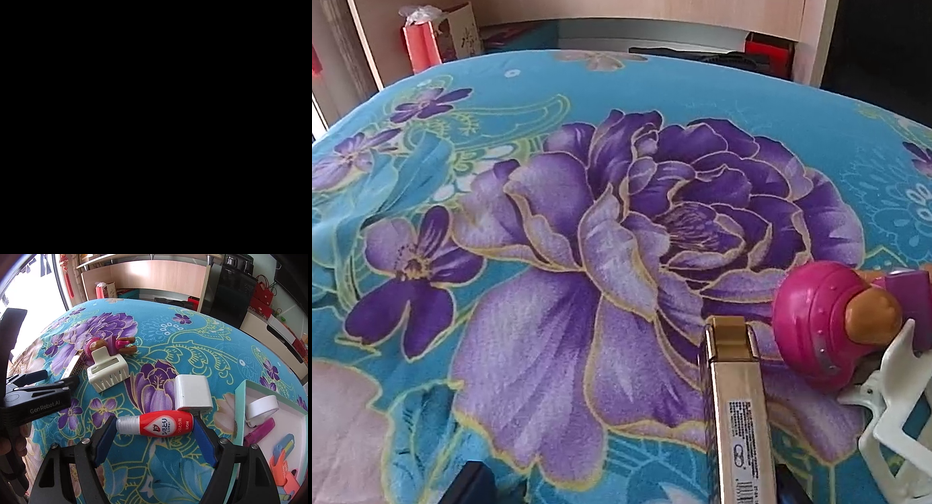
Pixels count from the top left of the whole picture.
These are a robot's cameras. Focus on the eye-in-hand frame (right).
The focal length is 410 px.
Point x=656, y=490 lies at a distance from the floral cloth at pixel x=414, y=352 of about 102 millimetres.
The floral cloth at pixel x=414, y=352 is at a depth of 140 millimetres.
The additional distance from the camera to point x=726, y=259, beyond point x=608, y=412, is 44 millimetres.
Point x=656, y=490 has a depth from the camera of 104 millimetres.
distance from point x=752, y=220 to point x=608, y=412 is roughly 110 millimetres
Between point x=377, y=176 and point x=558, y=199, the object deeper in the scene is point x=377, y=176.
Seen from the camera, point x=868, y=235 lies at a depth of 177 millimetres.
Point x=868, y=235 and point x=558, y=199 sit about 150 millimetres from each other.
